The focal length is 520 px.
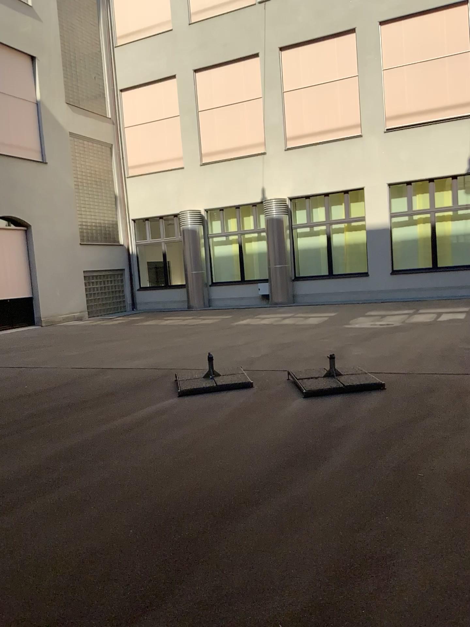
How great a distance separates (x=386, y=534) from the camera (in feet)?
8.93

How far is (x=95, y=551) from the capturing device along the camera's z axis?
2.82 m

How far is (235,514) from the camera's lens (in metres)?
3.09

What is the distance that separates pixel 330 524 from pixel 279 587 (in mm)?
607

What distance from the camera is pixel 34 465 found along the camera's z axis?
4125 mm

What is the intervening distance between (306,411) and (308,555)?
7.46ft

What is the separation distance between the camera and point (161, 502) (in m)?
3.33

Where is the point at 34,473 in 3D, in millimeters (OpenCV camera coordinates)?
(-1534, 1224, 3982)

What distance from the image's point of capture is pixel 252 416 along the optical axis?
485 cm

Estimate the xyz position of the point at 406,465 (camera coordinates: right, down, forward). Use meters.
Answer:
(1.15, 1.04, 3.54)

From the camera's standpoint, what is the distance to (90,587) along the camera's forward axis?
2.51 metres

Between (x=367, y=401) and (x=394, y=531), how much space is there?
2.26 metres

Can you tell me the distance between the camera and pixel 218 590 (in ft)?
7.87

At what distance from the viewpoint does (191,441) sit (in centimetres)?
438

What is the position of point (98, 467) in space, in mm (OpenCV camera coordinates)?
(-1048, 1185, 3973)
